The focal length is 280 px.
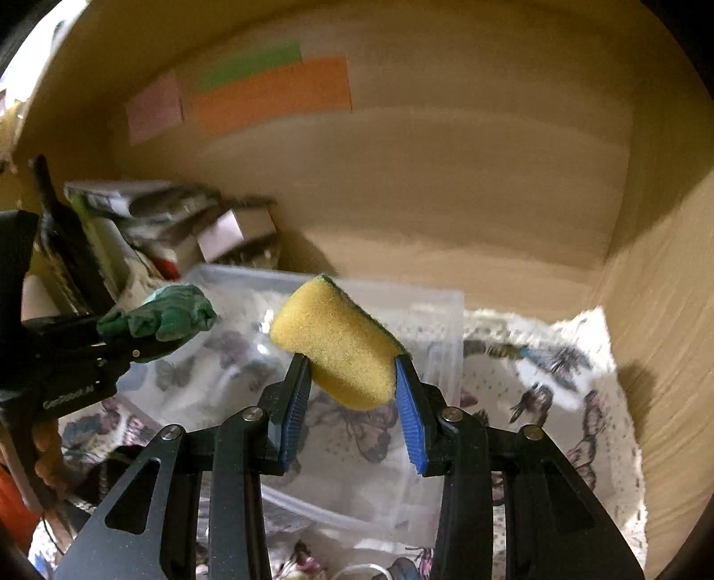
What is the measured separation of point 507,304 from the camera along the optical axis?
0.29 metres

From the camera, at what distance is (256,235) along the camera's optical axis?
29.1 centimetres

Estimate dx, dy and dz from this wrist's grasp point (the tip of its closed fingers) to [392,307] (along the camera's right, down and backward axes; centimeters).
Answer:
(3.5, -2.5, -10.8)

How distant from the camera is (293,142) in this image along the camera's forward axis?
255mm

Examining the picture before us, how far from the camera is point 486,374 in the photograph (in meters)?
0.19

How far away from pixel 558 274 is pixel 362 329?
0.27 m

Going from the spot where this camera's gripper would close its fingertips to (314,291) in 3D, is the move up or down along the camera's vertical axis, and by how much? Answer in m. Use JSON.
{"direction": "up", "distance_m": 0.038}

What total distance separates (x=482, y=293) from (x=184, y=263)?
0.35 metres

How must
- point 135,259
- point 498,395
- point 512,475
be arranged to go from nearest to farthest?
point 512,475 → point 498,395 → point 135,259

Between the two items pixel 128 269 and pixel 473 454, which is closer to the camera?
pixel 473 454

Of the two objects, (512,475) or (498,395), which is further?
(498,395)

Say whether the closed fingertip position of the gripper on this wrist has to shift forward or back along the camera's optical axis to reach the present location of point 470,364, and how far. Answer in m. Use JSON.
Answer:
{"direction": "forward", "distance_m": 0.069}

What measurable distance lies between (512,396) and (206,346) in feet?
0.90

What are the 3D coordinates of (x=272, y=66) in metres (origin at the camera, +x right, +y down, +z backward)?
(-0.080, -0.234, -0.202)

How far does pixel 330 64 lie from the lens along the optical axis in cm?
19.4

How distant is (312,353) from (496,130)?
244 millimetres

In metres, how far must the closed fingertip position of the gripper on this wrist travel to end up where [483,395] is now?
0.12

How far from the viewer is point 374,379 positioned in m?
0.11

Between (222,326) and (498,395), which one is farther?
(222,326)

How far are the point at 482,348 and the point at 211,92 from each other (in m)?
0.39

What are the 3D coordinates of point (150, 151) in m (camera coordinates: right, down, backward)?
(-0.293, -0.209, -0.282)

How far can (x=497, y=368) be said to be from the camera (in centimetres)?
19.1

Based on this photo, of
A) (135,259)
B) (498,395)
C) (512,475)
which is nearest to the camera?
(512,475)

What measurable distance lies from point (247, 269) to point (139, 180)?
0.30m

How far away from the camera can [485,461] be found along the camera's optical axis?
5.4 centimetres

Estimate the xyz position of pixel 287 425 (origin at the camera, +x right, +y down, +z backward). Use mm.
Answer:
(-19, 39, -73)

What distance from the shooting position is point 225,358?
0.752ft
